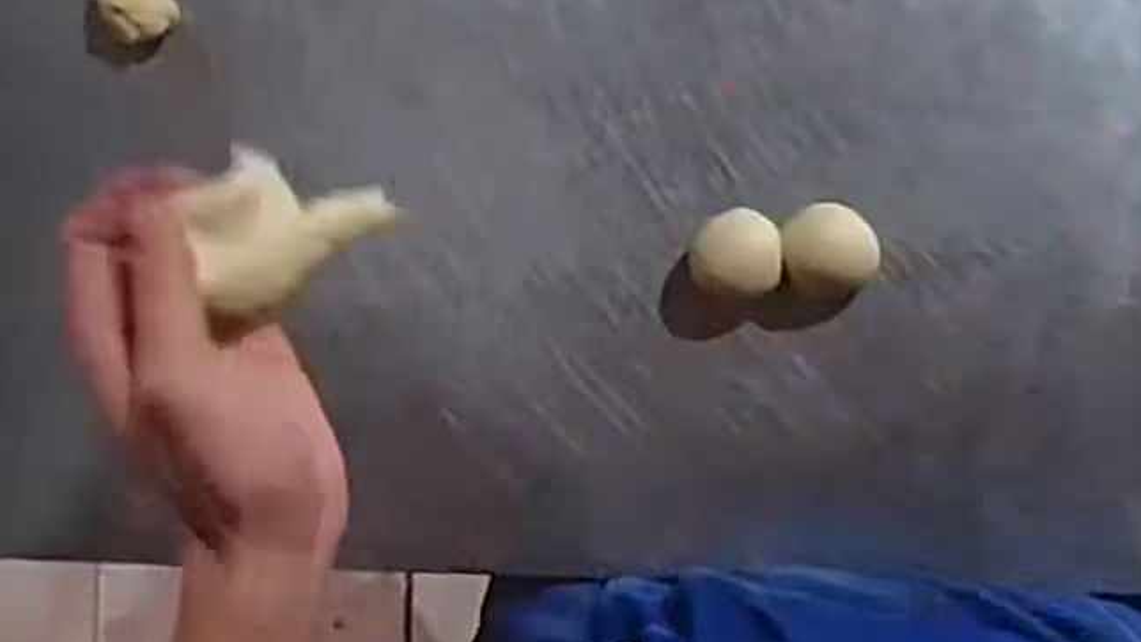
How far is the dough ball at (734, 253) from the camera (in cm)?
55.4
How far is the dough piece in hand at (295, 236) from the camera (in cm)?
41.9
